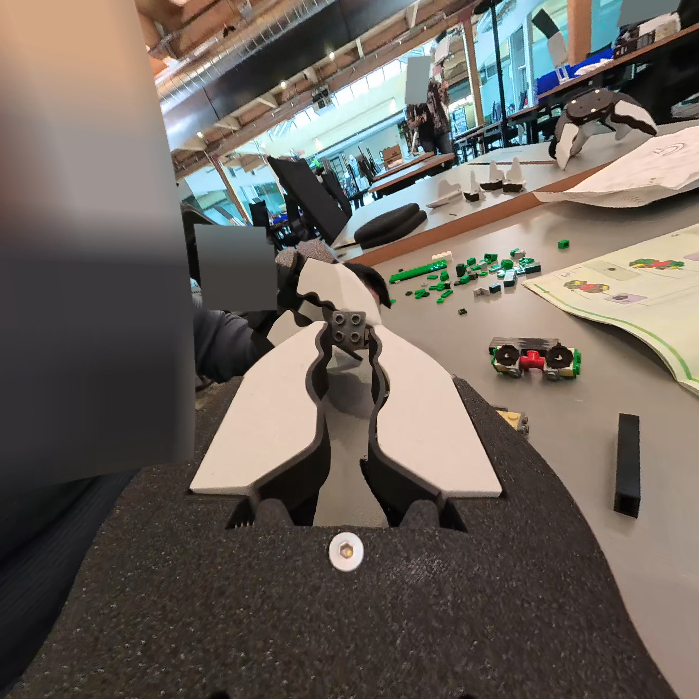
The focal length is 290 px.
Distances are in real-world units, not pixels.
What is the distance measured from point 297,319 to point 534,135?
5.412 meters

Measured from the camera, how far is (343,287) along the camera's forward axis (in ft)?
0.536

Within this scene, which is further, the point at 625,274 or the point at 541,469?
the point at 625,274

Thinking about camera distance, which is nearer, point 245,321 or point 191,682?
point 191,682

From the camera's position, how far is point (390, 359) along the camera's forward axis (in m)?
0.102

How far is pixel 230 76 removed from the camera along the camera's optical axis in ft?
13.619

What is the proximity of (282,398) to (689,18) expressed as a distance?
3.943m

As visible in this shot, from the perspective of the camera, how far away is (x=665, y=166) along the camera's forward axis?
34.2 cm

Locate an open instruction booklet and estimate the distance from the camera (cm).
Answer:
[624,299], 24.5 cm

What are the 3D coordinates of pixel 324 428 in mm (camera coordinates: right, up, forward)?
(-7, -21, 77)

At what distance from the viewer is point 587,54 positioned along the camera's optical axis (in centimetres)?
351.5

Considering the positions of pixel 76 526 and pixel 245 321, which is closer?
pixel 76 526

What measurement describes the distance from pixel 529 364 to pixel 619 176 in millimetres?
363

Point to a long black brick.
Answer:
(628, 465)

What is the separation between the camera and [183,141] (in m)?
4.625

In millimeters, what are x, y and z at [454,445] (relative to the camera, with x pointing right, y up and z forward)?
(26, -24, 72)

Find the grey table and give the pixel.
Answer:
(588,473)

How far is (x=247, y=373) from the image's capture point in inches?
3.71

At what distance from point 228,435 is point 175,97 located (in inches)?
226.64

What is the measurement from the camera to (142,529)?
5.6cm
